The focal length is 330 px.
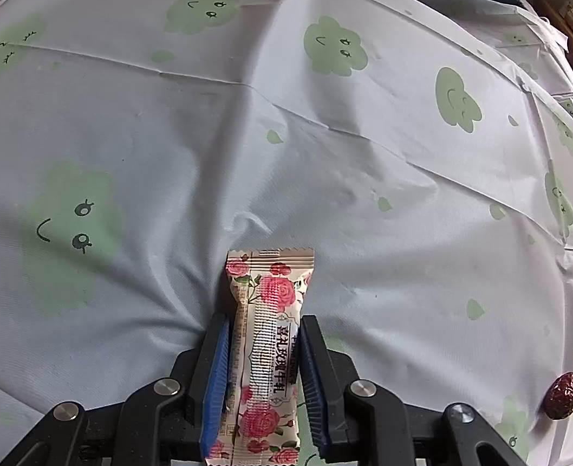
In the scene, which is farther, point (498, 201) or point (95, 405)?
point (498, 201)

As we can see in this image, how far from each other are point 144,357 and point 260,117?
0.12 meters

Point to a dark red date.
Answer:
(563, 394)

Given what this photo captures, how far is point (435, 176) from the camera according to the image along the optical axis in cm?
17.3

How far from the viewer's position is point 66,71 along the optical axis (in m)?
0.14

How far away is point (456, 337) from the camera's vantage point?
140 millimetres

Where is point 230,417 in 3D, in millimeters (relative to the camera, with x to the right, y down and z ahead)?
(-18, 63, 101)

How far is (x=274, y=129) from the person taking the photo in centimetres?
15.4

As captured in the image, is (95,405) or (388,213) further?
(388,213)

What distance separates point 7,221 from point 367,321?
0.16 metres

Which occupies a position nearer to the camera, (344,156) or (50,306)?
(50,306)

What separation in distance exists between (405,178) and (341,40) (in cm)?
10.8

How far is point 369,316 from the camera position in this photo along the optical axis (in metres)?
0.13

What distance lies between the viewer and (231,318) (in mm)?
119

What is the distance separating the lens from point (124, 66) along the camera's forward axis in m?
0.15

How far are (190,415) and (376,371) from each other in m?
0.08

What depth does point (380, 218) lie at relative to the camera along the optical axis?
0.15m

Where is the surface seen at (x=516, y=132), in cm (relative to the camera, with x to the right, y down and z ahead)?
(19.4, -8.3, 22.1)

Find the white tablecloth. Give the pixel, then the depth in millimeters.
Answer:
[215,118], 148 millimeters

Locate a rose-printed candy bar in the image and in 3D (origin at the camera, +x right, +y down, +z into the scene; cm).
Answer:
(267, 345), at (-0.6, 3.9, 11.0)
